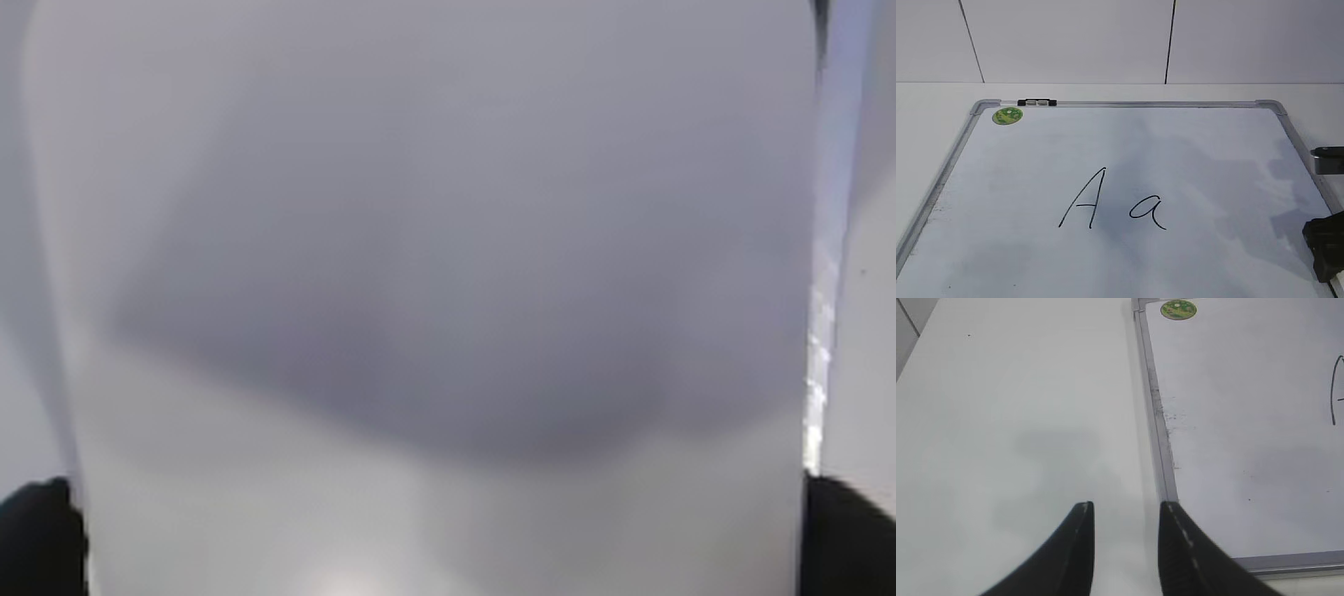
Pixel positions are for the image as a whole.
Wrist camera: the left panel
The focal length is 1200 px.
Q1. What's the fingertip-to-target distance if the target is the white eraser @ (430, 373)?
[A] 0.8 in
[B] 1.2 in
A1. B

